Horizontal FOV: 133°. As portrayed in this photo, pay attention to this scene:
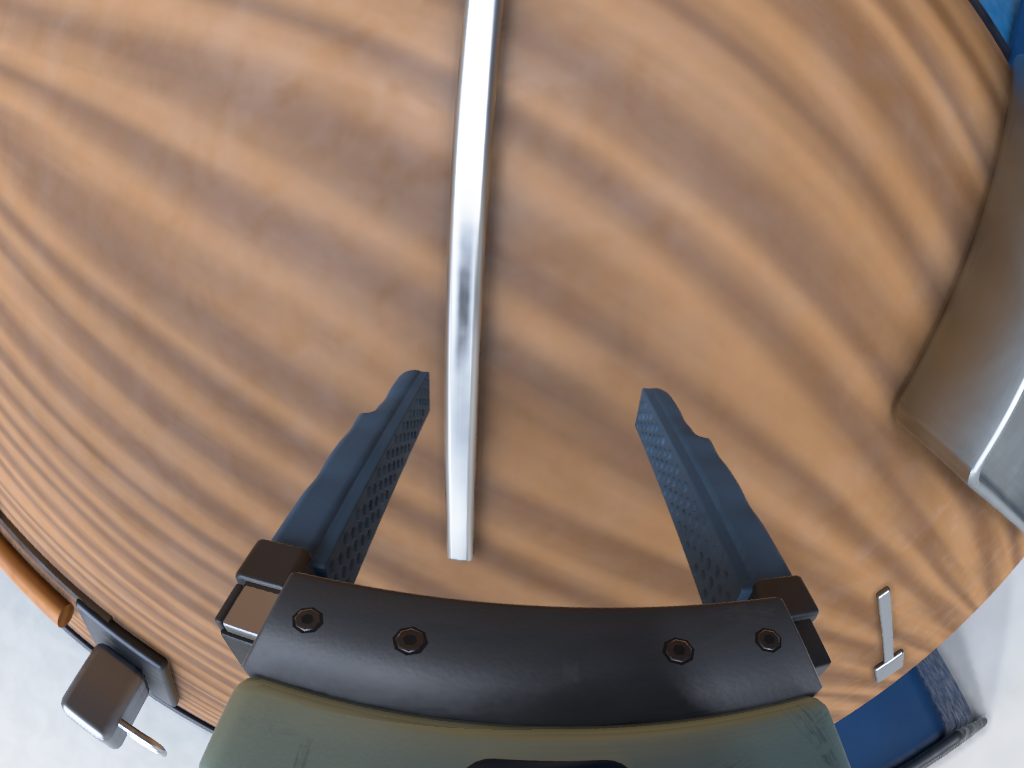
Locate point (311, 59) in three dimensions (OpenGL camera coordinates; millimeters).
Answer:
(-90, 146, -146)

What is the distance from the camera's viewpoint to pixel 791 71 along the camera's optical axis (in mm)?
137

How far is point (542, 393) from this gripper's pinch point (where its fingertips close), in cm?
4.2

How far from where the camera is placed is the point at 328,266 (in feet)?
0.61

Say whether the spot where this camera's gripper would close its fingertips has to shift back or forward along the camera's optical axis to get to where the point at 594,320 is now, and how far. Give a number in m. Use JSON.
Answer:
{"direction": "forward", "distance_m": 0.026}

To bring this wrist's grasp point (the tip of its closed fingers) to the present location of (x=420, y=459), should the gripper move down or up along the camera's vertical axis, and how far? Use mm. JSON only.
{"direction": "down", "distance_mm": 34}

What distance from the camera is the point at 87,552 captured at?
322 mm

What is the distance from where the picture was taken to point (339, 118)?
15.8 cm

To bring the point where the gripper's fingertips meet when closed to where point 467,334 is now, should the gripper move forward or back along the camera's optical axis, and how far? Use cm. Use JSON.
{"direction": "forward", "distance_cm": 2.0}

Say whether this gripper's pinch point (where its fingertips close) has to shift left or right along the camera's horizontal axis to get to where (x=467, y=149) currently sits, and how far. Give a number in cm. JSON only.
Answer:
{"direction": "left", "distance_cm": 2.6}

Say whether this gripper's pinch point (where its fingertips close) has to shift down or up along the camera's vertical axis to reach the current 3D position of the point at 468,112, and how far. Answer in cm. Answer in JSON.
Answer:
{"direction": "up", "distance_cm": 11.2}

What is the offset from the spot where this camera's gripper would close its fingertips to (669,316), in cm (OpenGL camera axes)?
(6.3, 3.7, -2.3)

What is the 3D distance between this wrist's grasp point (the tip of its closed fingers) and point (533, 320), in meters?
0.04

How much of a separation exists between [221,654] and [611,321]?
0.55 metres

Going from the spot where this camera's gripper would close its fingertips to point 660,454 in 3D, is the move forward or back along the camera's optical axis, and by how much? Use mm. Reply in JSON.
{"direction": "back", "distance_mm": 33}

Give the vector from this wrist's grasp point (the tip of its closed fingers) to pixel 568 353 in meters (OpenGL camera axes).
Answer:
(0.017, 0.020, -0.033)

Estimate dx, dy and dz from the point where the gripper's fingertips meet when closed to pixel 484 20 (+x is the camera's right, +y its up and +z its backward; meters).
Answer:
(-0.020, 0.149, 0.036)

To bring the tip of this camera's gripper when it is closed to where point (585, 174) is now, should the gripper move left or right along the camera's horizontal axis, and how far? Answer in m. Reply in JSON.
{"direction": "right", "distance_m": 0.022}

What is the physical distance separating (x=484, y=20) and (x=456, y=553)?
0.881ft
